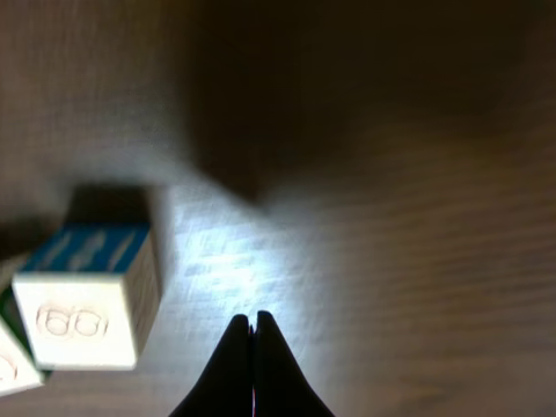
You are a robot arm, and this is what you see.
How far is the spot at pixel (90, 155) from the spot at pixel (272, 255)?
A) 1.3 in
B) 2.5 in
B)
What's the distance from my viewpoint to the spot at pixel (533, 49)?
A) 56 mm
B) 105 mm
B)
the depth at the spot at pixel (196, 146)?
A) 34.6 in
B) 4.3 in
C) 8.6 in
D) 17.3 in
B)
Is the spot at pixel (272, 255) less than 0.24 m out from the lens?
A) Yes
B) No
A)
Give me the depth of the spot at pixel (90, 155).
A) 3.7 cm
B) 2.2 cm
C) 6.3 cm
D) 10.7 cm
D)
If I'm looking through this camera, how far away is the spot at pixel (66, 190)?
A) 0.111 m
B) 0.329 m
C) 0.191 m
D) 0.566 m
A)
